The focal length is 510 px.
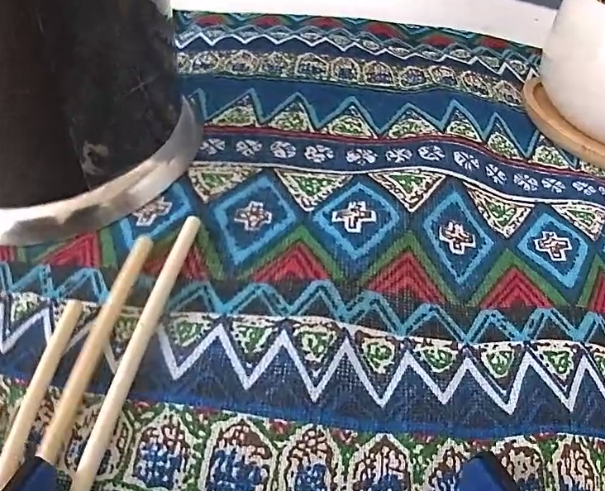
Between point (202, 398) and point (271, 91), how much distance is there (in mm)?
161

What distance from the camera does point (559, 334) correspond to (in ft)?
0.47

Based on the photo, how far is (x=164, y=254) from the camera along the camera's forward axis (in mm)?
161

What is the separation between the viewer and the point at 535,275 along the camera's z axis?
0.527 feet

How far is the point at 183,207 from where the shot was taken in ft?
0.58

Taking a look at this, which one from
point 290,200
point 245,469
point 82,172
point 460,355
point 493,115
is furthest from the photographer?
point 493,115

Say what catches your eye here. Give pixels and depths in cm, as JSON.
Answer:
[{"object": "black holder", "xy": [24, 17], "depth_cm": 11.8}]

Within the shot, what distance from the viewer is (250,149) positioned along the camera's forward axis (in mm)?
203

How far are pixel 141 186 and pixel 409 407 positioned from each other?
4.69 inches

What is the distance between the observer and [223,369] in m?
0.13

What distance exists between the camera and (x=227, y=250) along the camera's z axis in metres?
0.16

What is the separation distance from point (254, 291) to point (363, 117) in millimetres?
112

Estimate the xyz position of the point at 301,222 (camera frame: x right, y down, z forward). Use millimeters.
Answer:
(0, -8, 173)

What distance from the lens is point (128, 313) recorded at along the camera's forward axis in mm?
143

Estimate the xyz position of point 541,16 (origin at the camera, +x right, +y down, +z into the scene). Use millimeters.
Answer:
(207, -203, 374)

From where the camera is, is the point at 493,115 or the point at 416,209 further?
the point at 493,115

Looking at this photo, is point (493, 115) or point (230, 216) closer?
point (230, 216)

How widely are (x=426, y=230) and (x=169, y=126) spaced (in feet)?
0.34
